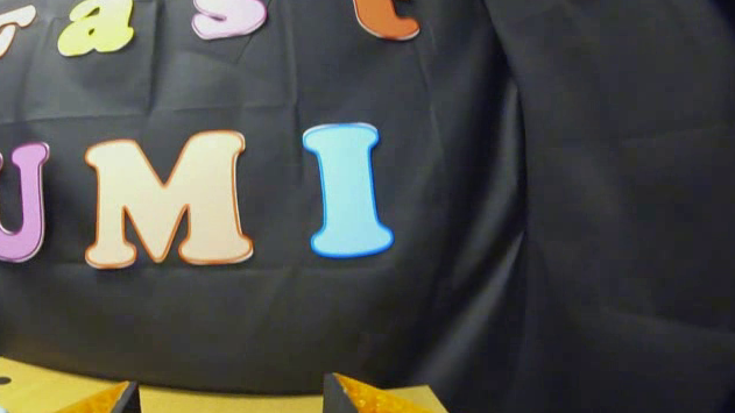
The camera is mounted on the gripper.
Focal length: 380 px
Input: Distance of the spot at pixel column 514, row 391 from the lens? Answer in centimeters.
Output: 73.0 cm.
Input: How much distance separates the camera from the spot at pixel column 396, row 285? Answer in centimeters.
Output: 72.0 cm.
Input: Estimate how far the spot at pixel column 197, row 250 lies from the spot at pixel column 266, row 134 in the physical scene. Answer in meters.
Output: 0.304 m.
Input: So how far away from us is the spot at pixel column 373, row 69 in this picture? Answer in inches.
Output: 31.1 in.
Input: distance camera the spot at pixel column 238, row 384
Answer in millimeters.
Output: 669 mm.
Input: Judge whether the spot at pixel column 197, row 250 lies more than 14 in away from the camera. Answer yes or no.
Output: Yes.
